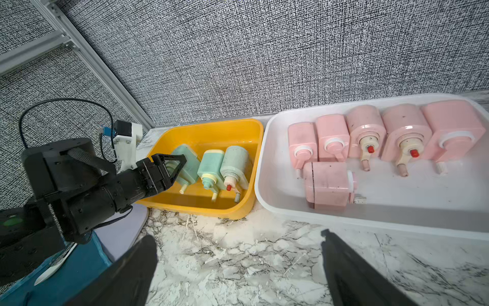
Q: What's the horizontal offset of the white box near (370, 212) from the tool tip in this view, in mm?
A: 229 mm to the right.
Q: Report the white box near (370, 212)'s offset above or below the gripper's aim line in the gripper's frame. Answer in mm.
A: 136 mm down.
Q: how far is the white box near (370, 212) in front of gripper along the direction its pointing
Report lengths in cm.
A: 15.9 cm.
